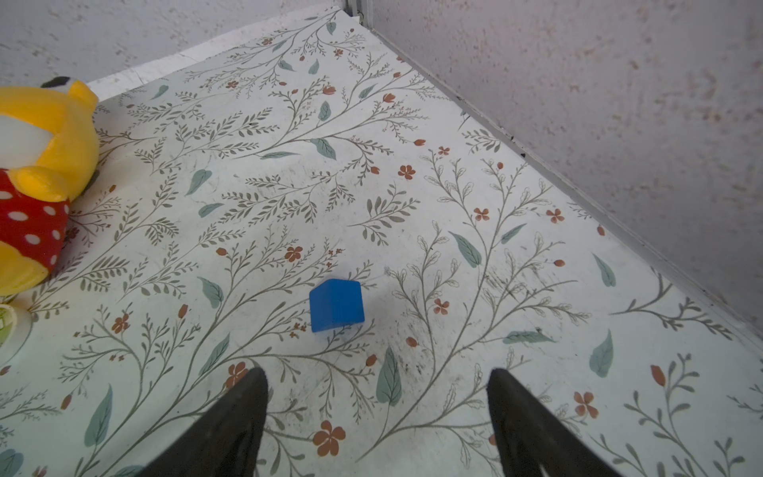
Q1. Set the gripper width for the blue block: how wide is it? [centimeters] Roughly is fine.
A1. Approx. 4 cm.

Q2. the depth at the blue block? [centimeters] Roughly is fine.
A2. Approx. 19 cm.

